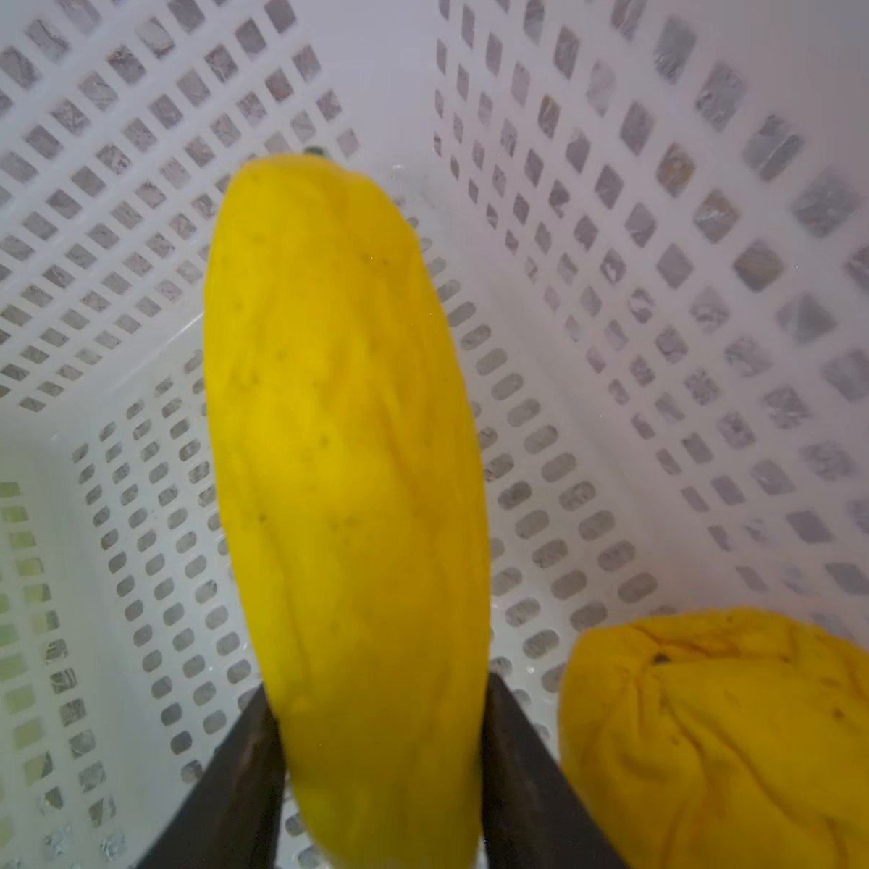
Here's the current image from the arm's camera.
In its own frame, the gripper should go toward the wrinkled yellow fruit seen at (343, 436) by 0 centimetres to the left and 6 centimetres up.
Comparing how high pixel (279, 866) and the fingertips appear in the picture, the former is lower.
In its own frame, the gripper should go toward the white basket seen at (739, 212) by 6 centimetres to the right and 8 centimetres up.
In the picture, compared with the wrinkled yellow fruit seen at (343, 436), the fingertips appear lower.
